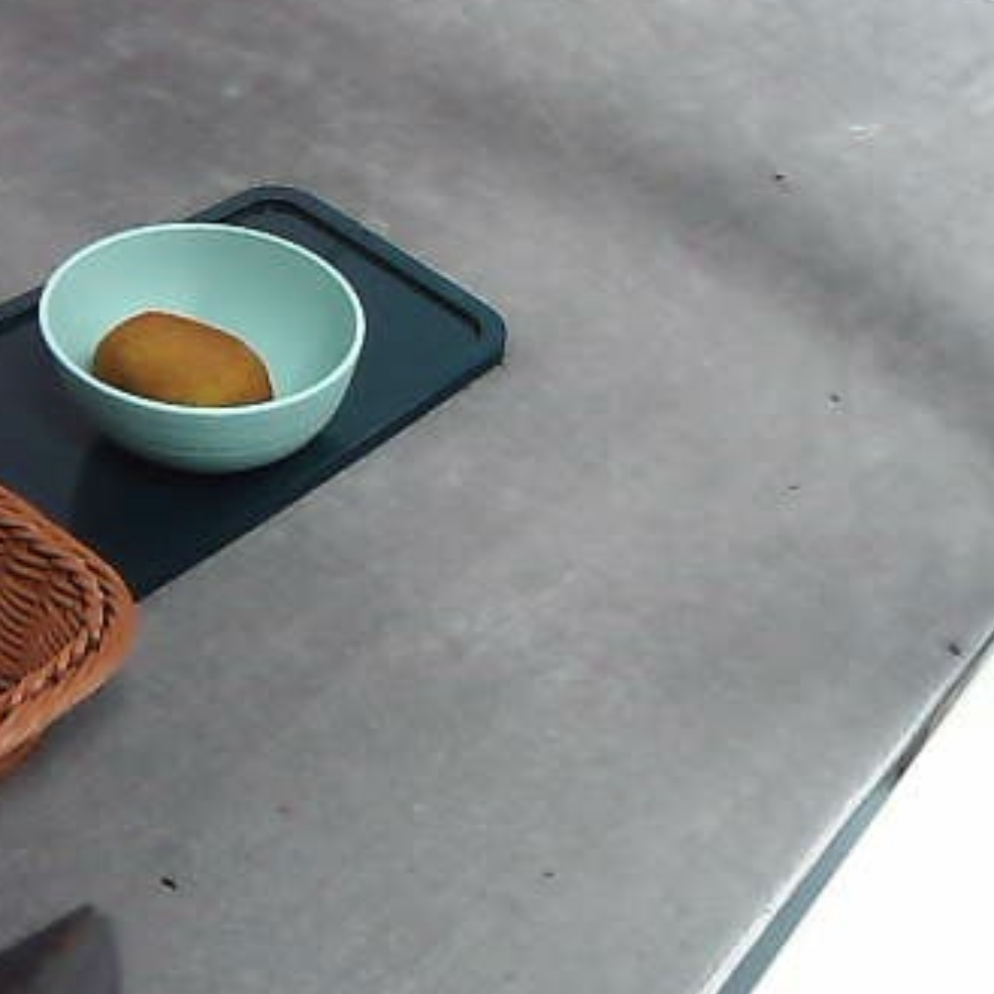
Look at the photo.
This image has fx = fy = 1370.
Query: Of the two sideways gaps around the mint-green bowl at <261, 288>, is the gap to the left border the larger one?
Result: no
Query: Would the mint-green bowl at <261, 288> sit on the left once the photo is rotated through 180 degrees?
Result: no
